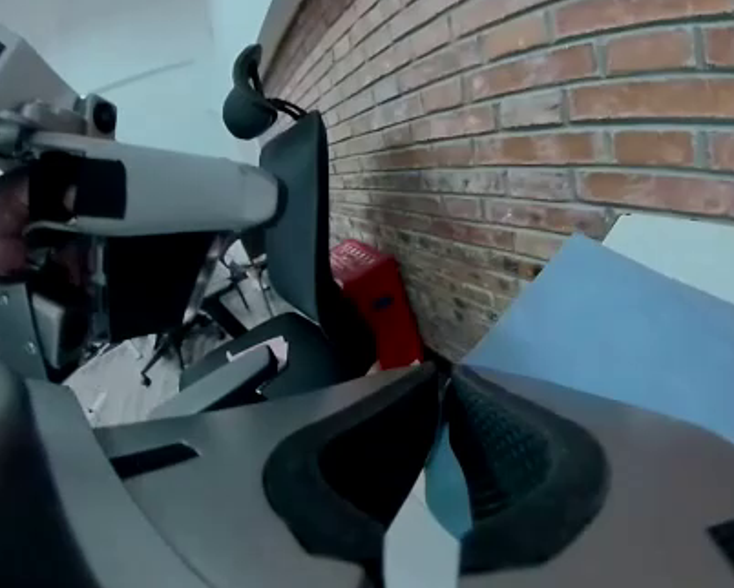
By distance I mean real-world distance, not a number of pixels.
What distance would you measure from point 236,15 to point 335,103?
933 mm

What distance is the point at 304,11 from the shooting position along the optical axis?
688 millimetres

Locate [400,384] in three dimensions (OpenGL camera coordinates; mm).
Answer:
(11, -34, -103)

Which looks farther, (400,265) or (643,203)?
(400,265)

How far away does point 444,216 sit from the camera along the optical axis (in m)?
0.617

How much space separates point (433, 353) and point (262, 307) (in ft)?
4.631

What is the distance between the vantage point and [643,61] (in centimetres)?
13.4

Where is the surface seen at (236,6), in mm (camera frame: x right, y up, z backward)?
(-764, 1313, -901)

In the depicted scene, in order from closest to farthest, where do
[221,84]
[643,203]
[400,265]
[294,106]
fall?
[643,203], [294,106], [400,265], [221,84]

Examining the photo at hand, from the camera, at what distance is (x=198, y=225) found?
95 millimetres

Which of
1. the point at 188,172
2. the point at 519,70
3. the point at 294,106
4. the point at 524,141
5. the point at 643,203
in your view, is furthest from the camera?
the point at 294,106

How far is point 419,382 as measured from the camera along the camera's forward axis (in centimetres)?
10.6

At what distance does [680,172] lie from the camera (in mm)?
169

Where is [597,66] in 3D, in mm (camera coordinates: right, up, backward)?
(273, 272, -183)

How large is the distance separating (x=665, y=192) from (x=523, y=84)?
261 mm

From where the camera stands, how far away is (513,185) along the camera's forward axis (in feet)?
1.324

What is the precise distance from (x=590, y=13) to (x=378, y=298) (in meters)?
0.929

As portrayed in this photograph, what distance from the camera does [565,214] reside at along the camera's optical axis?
34.7 cm

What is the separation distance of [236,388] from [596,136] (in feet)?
2.080

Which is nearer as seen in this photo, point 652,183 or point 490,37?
point 652,183

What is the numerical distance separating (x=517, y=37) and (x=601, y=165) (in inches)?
9.12

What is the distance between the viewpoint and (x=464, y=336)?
0.846 m
